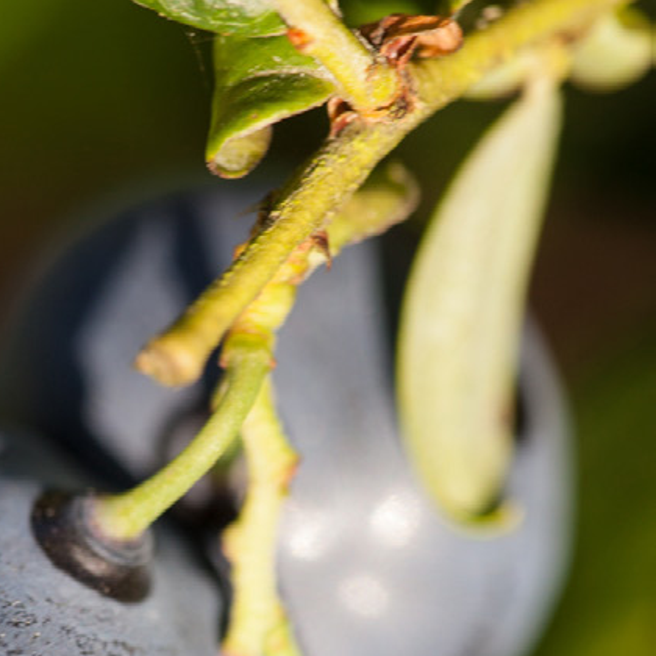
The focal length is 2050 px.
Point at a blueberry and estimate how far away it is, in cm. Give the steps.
Location: (339, 419)
Opposite edges: (63, 250), (531, 639)
Apparent size = sqrt((531 - 63)^2 + (639 - 250)^2) = 609 px
Physical size ≈ 1.6 cm
Distance from the camera = focal length * physical size / apparent size = 2050 * 1.6 / 609 = 5.4 cm
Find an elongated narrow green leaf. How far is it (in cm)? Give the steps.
Location: (475, 308)
Opposite edges: (438, 505), (538, 80)
Apparent size = sqrt((538 - 438)^2 + (505 - 80)^2) = 437 px
Physical size ≈ 1.1 cm
Distance from the camera = focal length * physical size / apparent size = 2050 * 1.1 / 437 = 5.2 cm
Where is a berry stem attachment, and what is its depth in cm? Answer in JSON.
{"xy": [225, 414], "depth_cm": 4.3}
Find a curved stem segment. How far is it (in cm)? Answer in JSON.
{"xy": [258, 539], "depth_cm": 4.7}
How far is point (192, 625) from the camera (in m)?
0.048
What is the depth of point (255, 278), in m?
0.042
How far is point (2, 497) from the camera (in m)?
0.047
